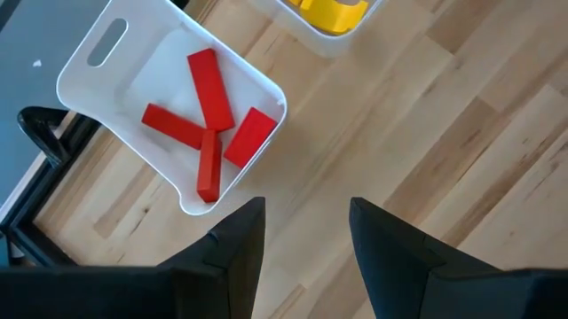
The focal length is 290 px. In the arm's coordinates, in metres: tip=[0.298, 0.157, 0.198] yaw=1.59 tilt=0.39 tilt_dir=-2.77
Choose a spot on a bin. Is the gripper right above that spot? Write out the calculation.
Bin: at (98, 84)
Spot straight below the gripper: (323, 181)
Gap right in the image ~ -0.237 m
Gap up in the image ~ 0.106 m
Image right, in the arm's axes = (cos(yaw), sin(yaw)) = (cos(1.59), sin(1.59)) = (-0.019, 1.000)
Image up, in the arm's axes = (-sin(yaw), cos(yaw)) = (-1.000, -0.019)
Move = gap right * image right + gap up * image up = -0.237 * (-0.019, 1.000) + 0.106 * (-1.000, -0.019) = (-0.101, -0.239) m
Target = tip + move = (0.298, 0.157) + (-0.101, -0.239) = (0.197, -0.082) m
Length of the move = sqrt((-0.101)**2 + (-0.239)**2) = 0.259 m
Lined up (within 0.02 m)? 0.259 >= 0.02, so no
